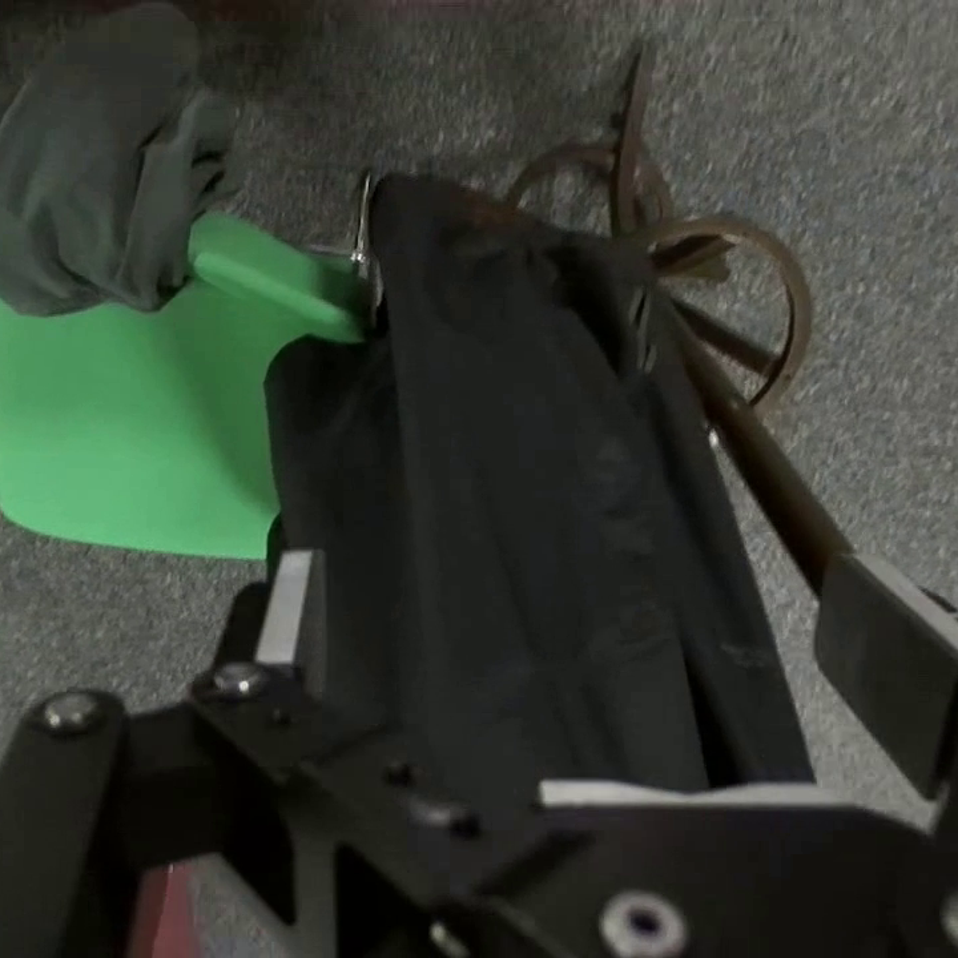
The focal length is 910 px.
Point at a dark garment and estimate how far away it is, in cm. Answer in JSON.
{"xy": [43, 201], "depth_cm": 71.1}
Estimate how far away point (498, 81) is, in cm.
138.8
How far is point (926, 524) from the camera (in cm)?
181.0
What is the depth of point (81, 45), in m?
0.826
